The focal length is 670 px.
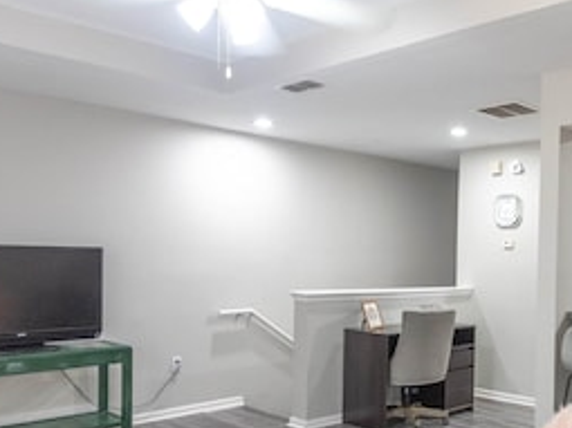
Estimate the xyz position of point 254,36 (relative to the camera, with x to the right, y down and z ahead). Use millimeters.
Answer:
(-123, -865, 3538)

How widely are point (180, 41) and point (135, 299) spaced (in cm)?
213

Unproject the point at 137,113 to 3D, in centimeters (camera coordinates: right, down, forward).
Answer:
(-107, -75, 563)

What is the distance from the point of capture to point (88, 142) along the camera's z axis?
17.8ft

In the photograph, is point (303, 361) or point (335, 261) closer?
point (303, 361)

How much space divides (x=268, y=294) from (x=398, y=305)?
4.11ft

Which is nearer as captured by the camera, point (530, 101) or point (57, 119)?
point (530, 101)

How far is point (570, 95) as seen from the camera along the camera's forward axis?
352cm

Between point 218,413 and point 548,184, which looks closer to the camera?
point 548,184

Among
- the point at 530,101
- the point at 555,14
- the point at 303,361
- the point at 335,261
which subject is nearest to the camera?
the point at 555,14

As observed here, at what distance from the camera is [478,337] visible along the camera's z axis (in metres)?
6.07

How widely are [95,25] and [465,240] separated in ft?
12.2

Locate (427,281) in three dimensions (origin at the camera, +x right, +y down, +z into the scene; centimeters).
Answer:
(163, 77, 754)

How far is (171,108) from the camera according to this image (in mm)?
5397

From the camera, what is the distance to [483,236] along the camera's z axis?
6.16 metres

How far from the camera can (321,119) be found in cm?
538

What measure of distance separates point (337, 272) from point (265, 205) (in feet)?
3.47

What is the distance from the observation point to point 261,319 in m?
6.16

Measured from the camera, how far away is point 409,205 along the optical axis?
734cm

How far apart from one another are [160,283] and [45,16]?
2273mm

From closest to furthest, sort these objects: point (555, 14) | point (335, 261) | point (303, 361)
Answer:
1. point (555, 14)
2. point (303, 361)
3. point (335, 261)

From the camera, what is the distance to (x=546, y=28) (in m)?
2.97

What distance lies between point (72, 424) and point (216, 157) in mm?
2396
